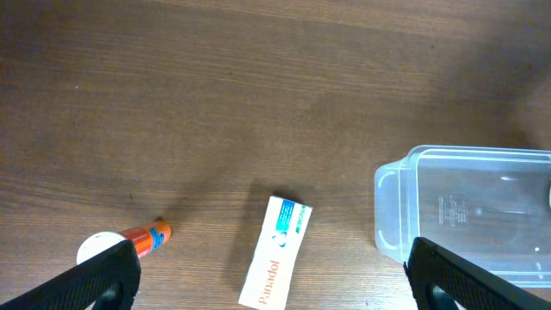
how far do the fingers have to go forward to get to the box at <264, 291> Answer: Approx. 13.4 cm.
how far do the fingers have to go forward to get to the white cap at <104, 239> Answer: Approx. 7.5 cm.
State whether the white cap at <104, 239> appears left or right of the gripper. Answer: Going by the photo, left.
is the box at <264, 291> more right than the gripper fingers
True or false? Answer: False
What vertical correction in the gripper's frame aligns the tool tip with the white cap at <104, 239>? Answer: It's 6.5 cm down in the gripper's frame.
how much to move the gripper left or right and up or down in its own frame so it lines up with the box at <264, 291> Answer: It's 1.2 cm left and 19.1 cm down.
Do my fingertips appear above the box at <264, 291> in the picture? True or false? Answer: True.
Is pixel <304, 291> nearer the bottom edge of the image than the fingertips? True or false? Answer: True.
